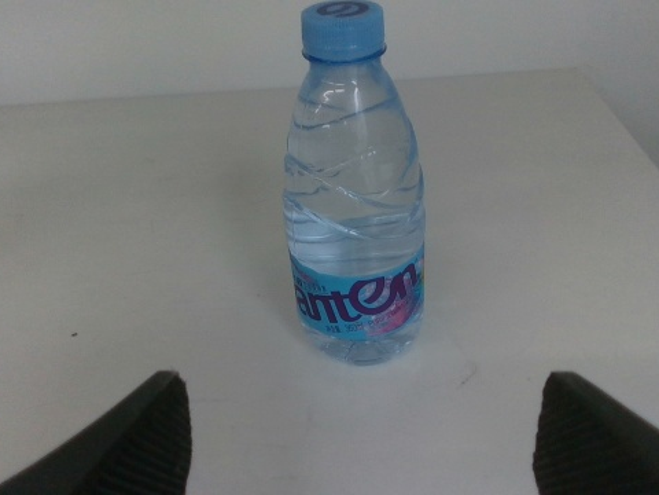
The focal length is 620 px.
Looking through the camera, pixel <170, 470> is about 4.2 in away.
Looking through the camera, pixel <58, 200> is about 18.8 in away.
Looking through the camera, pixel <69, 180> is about 19.7 in away.
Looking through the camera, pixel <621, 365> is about 12.1 in away.
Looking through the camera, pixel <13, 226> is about 17.7 in away.
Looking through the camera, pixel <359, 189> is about 10.1 in away.
